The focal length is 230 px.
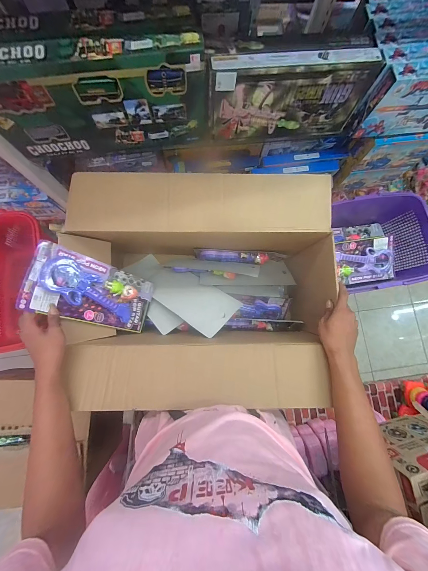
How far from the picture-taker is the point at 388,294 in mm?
1520

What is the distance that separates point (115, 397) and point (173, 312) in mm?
283

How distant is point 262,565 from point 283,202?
0.586 metres

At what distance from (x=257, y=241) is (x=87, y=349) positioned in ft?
1.834

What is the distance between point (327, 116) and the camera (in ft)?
2.283

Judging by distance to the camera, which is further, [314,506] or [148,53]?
[148,53]

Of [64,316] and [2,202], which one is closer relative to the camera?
[64,316]

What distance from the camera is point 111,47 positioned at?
19.14 inches

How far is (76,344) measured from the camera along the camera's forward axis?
0.524 metres

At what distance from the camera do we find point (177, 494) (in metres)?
0.259

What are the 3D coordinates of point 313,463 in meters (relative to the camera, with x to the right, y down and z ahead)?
(0.480, 0.858, 1.115)

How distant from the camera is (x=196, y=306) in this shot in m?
0.717

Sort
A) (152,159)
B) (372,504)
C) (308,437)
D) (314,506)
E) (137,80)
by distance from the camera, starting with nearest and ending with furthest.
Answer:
(314,506)
(372,504)
(137,80)
(152,159)
(308,437)

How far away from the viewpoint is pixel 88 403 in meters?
0.475

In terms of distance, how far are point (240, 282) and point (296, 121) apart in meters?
0.524

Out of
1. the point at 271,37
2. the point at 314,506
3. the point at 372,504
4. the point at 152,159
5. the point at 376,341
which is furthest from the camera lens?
the point at 376,341

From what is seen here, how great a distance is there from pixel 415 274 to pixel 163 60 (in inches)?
36.41

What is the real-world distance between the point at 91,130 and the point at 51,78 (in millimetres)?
156

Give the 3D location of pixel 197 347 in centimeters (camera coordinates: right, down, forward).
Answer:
(-3.8, 14.0, 52.6)

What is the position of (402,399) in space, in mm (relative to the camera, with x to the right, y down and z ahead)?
(1097, 659, 1345)

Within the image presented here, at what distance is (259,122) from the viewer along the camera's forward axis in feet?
2.256

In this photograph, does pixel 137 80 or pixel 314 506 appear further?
pixel 137 80

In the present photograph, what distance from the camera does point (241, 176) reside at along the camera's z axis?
1.810 ft
